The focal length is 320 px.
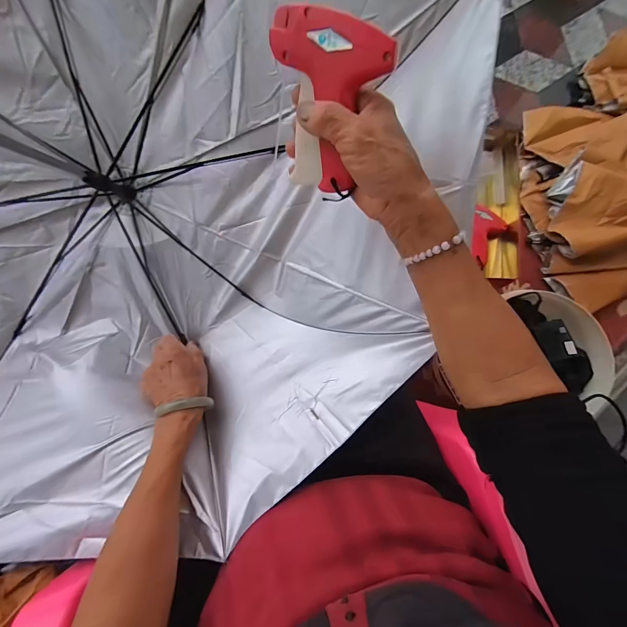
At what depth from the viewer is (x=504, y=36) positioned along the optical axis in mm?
1086

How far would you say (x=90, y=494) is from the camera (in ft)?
1.180

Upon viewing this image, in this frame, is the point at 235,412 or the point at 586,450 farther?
the point at 235,412

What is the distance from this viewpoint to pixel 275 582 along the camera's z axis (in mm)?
259

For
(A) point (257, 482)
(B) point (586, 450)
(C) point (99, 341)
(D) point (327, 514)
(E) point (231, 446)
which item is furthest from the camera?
(C) point (99, 341)

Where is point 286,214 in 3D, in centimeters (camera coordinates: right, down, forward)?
(-3.7, -13.4, 43.4)

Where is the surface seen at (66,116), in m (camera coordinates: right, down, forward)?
(-0.318, -0.253, 0.419)

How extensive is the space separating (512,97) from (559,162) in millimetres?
274

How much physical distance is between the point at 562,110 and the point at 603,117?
0.116 meters

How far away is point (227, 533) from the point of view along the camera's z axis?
1.107 ft

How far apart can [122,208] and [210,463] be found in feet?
1.210

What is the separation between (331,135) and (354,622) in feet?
1.135

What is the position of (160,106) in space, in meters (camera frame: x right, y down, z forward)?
(-0.196, -0.264, 0.416)

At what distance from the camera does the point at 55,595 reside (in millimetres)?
317

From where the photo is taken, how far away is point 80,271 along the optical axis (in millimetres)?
443

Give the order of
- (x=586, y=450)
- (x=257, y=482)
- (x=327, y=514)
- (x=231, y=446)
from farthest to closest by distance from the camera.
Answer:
(x=231, y=446) → (x=257, y=482) → (x=327, y=514) → (x=586, y=450)

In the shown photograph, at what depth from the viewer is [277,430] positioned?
0.378 meters

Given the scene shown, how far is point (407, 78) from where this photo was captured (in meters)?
0.334

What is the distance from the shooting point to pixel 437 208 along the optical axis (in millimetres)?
250

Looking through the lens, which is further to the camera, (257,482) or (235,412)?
(235,412)

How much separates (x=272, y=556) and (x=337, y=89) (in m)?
0.398

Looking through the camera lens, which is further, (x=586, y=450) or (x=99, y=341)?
(x=99, y=341)

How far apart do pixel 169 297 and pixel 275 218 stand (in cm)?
19.0
